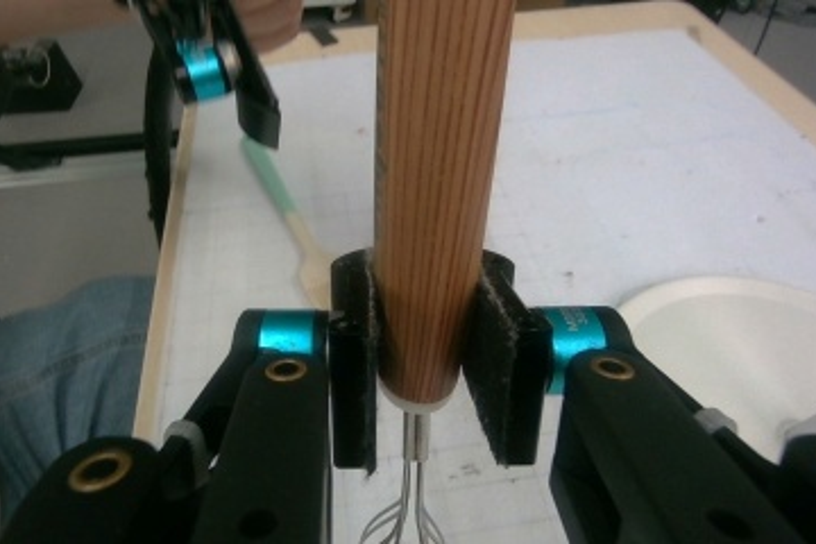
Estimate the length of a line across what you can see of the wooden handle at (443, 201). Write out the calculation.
Actual size ≈ 1.8 cm
Edge pixels: (376, 200), (488, 203)
Size in pixels = √((488 − 376)² + (203 − 200)²) = 112 px
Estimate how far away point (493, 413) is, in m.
0.083
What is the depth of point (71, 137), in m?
1.484
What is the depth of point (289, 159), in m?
0.400
